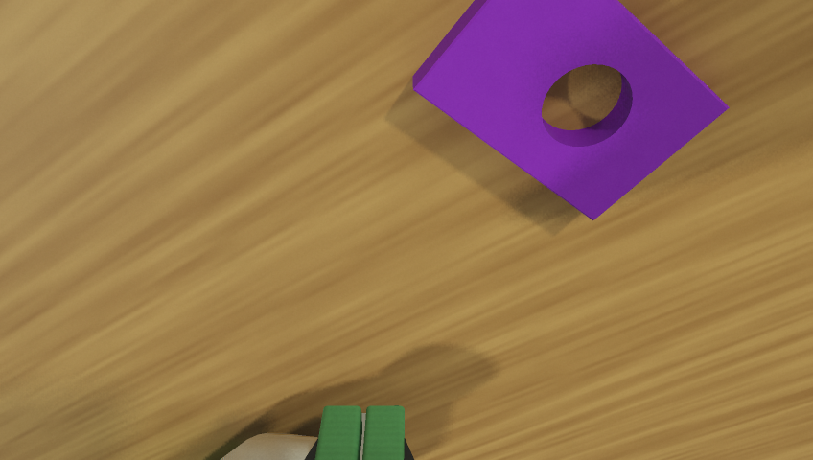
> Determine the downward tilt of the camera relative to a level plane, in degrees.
53
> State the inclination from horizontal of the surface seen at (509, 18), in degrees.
0
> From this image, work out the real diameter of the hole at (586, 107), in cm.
2.1
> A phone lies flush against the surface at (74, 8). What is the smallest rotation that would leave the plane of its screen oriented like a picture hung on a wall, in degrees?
90
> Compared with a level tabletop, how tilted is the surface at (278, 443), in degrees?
57
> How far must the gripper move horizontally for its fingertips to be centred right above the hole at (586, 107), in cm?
7.6
